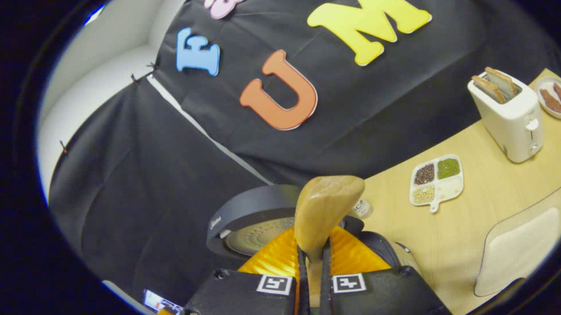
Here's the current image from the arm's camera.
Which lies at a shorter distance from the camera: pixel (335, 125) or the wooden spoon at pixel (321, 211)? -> the wooden spoon at pixel (321, 211)
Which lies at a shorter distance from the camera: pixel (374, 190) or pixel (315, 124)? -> pixel (374, 190)
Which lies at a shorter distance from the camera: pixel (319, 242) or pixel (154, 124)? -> pixel (319, 242)
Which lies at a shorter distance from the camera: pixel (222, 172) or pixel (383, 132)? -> pixel (383, 132)
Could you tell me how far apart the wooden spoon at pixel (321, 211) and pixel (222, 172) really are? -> around 82.4cm
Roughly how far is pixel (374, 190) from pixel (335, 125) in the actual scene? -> around 31.3cm
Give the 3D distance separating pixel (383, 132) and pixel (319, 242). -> around 62.2cm
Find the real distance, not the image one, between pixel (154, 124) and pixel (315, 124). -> around 83.6cm
